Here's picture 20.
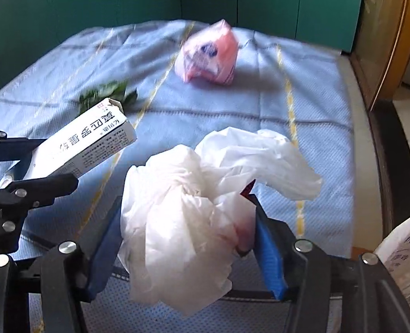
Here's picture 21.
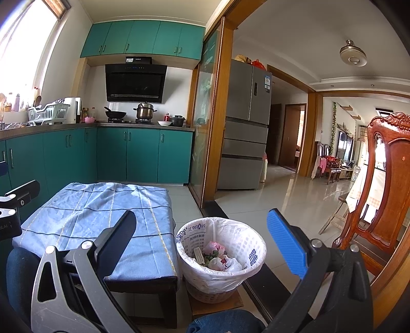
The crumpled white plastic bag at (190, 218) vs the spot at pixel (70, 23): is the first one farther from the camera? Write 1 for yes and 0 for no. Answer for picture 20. 0
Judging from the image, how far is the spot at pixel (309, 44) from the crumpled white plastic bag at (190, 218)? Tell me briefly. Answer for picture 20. 172.6 cm or so.
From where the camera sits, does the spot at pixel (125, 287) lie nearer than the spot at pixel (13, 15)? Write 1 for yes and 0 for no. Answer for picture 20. 1
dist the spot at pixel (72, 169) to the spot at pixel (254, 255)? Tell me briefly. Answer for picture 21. About 151.6 cm apart.
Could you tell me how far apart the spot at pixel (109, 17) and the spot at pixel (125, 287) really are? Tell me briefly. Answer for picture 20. Looks like 113.4 cm.
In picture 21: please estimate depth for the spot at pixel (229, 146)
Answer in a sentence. I'd say 201.1 cm.
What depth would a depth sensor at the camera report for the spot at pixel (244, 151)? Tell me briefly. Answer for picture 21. Approximately 208.9 cm.
